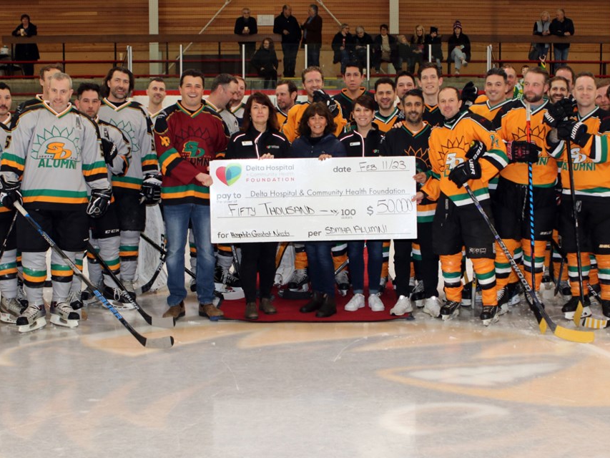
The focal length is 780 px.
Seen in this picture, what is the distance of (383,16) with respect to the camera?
50.7 ft

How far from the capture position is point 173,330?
185 inches

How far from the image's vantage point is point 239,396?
3.46 m

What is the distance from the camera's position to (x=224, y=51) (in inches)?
436

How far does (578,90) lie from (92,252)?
3.20m

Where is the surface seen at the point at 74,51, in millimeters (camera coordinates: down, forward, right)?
(-2776, 12215, -3597)

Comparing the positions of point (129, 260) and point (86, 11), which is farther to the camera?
point (86, 11)

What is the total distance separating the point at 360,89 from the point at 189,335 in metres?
2.44

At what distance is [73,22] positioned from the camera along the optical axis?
50.6 feet

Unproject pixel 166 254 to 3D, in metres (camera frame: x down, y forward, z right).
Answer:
(0.16, 4.98, -0.88)

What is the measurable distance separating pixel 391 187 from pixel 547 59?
8363 mm

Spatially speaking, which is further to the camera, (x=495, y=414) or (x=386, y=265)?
(x=386, y=265)

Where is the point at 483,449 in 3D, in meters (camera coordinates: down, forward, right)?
(0.80, 2.84, 0.65)

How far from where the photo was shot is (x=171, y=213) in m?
4.90

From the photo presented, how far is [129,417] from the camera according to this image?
10.5 ft

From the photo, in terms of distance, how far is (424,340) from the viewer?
14.4 feet

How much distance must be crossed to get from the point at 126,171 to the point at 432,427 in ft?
10.0

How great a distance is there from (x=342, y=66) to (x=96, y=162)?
6.25 meters

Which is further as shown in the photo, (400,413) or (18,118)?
(18,118)

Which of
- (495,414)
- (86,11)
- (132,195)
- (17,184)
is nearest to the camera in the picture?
(495,414)

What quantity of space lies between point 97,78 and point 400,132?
8056 millimetres

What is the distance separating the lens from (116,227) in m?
5.32

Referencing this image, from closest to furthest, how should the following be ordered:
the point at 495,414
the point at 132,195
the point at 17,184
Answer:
the point at 495,414, the point at 17,184, the point at 132,195
